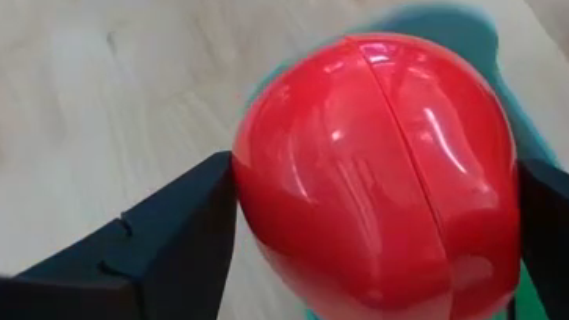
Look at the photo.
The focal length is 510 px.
(1) If a second camera were placed far out along the first camera's view direction, facing back at it, which object would it see as more distant, the tupperware or the red ball?
A. the tupperware B. the red ball
Solution: B
(2) If the red ball were pushed a little toward the right edge of the frame, would it get farther from the centre?
A. no B. yes
Solution: B
(3) A robot must reject the incorrect claim about distance to the camera. Which does it reject: the tupperware is nearer or the red ball is nearer?
A. the tupperware is nearer B. the red ball is nearer
Solution: A
(4) Going from the top of the image toward the bottom, which do you get to later: the red ball or the tupperware?
A. the red ball B. the tupperware
Solution: A
(5) Where would the red ball land, top or bottom, once the image is given a quarter-turn clockwise?
A. bottom B. top
Solution: A
(6) After a horizontal flip (left swapped with right), which half of the image would the tupperware be in, left or right?
A. right B. left
Solution: B
